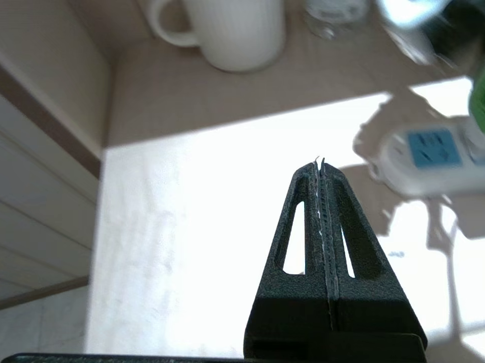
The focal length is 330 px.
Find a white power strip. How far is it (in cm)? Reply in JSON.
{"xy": [426, 164], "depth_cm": 25.8}
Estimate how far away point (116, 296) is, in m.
0.253
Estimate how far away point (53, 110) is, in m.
0.298
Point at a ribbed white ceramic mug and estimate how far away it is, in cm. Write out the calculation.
Position in the image: (238, 33)
Edge pixels: (159, 36), (285, 36)
Apparent size = 285 - 159 = 126 px
Physical size ~ 13.1 cm
Distance from the camera = focal length * physical size / apparent size = 330 * 13.1 / 126 = 34.3 cm
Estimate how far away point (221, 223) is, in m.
0.277
